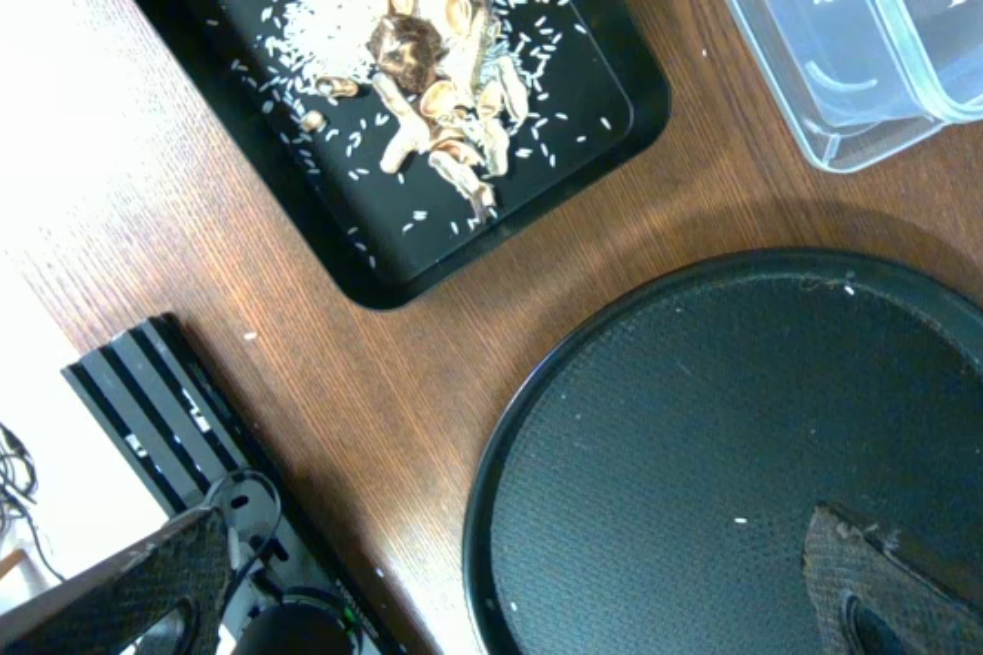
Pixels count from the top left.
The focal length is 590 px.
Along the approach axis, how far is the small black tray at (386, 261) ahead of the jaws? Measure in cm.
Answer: 24.1 centimetres
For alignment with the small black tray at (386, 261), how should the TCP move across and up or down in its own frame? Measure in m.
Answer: left: 0.076 metres and down: 0.039 metres
